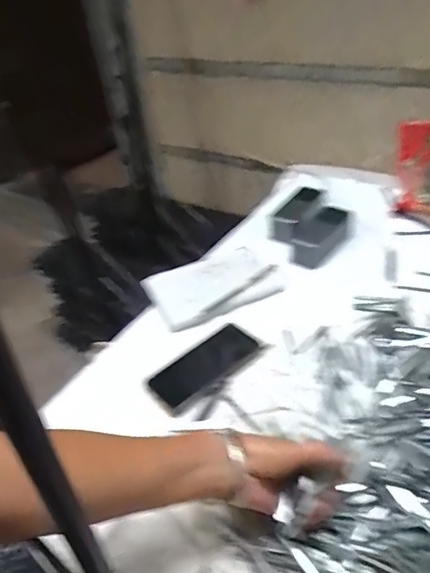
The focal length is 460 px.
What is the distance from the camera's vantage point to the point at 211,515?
46.5cm

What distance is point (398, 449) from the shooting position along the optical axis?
50.9 centimetres

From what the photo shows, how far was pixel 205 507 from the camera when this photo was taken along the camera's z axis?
46.9 cm

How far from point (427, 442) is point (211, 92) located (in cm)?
94.7

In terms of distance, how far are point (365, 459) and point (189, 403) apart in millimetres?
219

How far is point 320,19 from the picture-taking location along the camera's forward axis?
1.156 m

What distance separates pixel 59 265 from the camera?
4.378 feet

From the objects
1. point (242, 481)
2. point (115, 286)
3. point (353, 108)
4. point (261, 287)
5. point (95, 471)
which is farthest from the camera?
point (115, 286)

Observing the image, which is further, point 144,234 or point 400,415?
point 144,234

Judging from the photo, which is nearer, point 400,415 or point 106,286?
point 400,415

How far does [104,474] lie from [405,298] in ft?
1.749

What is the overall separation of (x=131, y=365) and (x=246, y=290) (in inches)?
8.55

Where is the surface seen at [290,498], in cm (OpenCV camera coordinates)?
(7.0, 19.8, 42.9)

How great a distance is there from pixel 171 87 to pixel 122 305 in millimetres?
573

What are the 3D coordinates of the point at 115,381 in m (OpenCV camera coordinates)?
(-0.135, 0.129, 0.625)

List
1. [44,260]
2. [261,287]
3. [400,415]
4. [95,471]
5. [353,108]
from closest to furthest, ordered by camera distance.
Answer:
[95,471] < [400,415] < [261,287] < [353,108] < [44,260]

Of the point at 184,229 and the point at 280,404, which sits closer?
the point at 280,404

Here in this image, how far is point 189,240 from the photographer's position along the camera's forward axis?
1.332 meters

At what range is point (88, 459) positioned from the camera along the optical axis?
13.77 inches

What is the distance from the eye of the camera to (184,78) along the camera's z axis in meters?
1.080

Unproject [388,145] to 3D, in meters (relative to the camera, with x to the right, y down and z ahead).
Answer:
(0.383, -0.310, 1.014)

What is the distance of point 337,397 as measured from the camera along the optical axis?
58.0cm

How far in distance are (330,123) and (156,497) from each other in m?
0.926
